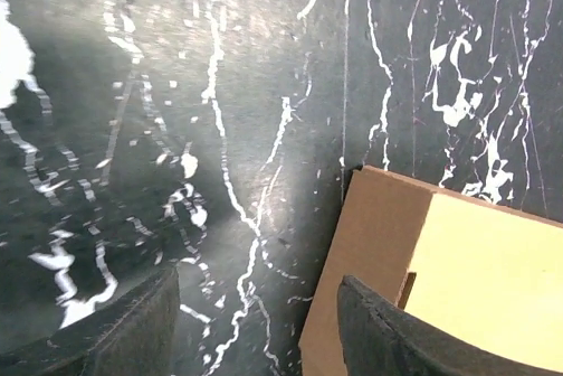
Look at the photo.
Prompt: If the hand keeps moving straight where it points, how far until the fingertips are level with the cardboard seen at (528, 288)? Measure in cm. Digits only.
Response: 2

Prompt: How far is the cardboard seen at (528, 288) displaced sideways from the gripper fingers? Measure in cm. Digits only. Count right as positive.
Response: +12

